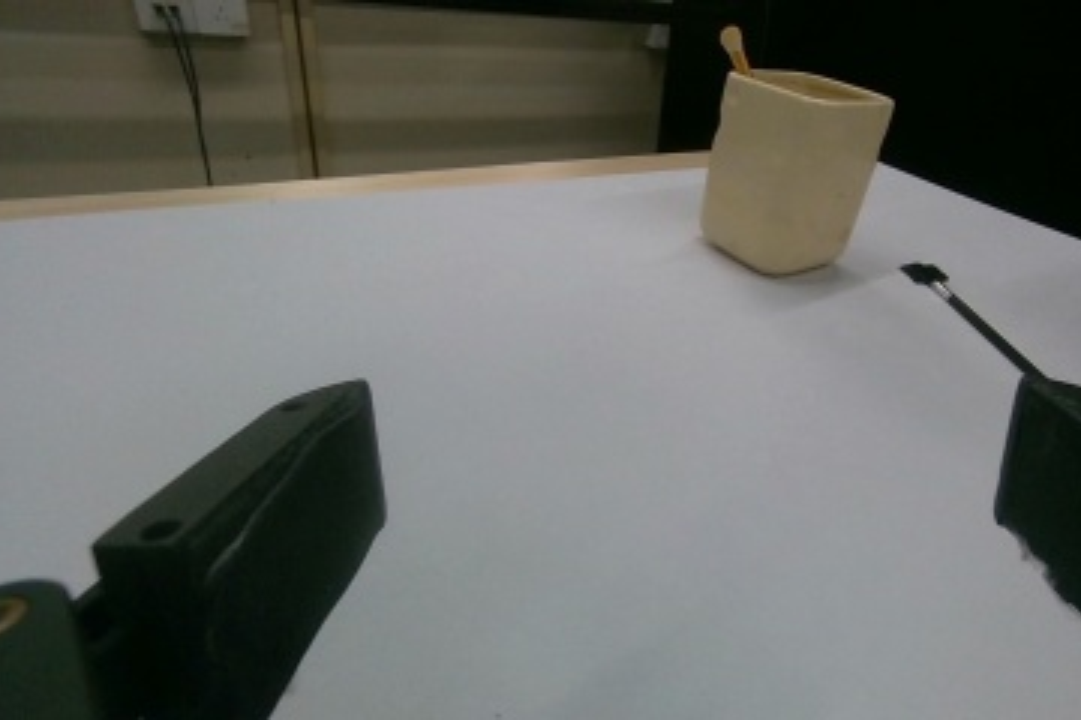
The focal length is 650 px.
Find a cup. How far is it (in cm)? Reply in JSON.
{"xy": [803, 124], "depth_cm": 36.3}
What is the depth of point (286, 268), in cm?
34.4
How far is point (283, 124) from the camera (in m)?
1.353
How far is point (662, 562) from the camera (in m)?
0.215
